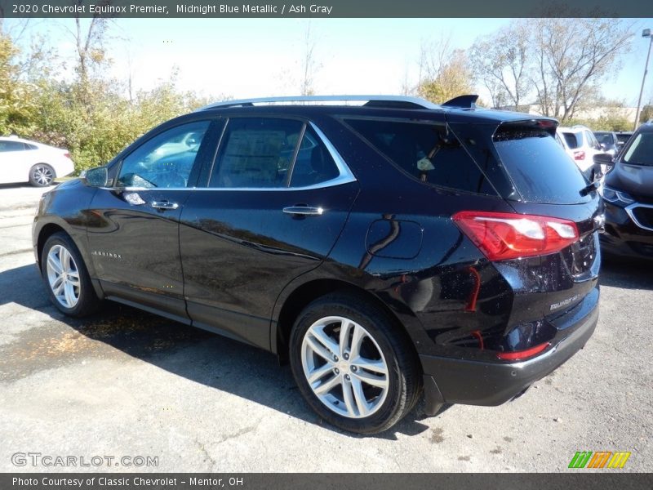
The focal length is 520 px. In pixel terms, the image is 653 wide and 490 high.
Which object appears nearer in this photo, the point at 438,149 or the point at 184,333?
the point at 438,149

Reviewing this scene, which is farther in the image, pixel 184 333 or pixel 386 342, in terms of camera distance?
pixel 184 333

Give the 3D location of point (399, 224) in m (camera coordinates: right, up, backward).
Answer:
(0.37, 0.10, -2.62)

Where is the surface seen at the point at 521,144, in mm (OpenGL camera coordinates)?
(1051, 544, -2822)

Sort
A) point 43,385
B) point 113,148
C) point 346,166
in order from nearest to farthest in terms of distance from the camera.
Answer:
point 346,166 < point 43,385 < point 113,148

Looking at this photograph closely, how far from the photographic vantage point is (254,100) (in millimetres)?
3650

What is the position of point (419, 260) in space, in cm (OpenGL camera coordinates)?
(45, -8, -254)

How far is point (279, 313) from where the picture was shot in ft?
10.2

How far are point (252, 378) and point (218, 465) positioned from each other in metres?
0.94

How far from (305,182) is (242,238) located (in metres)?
0.53

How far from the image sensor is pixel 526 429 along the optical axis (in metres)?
2.98

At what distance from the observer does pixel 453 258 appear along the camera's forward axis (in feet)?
8.11

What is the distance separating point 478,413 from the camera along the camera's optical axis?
317 cm

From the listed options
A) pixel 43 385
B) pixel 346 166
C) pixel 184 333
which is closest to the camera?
pixel 346 166

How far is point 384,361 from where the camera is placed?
2.74 meters

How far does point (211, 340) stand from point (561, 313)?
267 cm

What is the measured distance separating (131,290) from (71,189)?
118cm

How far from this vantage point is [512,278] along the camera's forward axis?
241 centimetres

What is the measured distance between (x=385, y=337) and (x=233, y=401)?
119 cm

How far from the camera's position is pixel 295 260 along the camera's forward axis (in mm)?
2953

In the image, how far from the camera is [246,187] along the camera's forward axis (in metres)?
3.31

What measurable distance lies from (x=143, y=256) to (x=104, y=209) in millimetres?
594

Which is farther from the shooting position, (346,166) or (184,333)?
(184,333)
